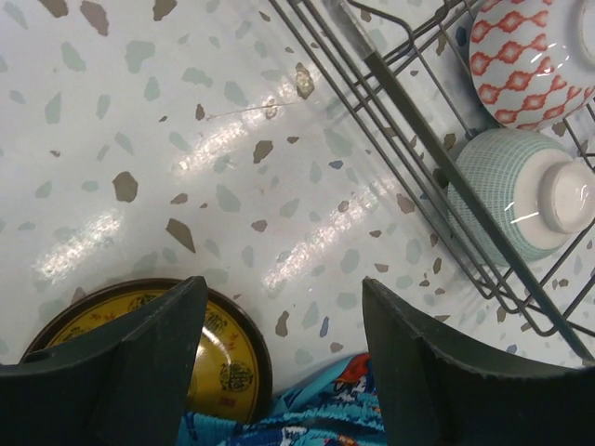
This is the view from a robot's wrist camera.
depth of the point at <208, 87> (centimeters)	23.8
the point at <93, 108> camera range (centimeters)	21.7
depth reading for the point at <511, 83> (centimeters)	26.0
depth to the point at <41, 60> (centimeters)	20.7
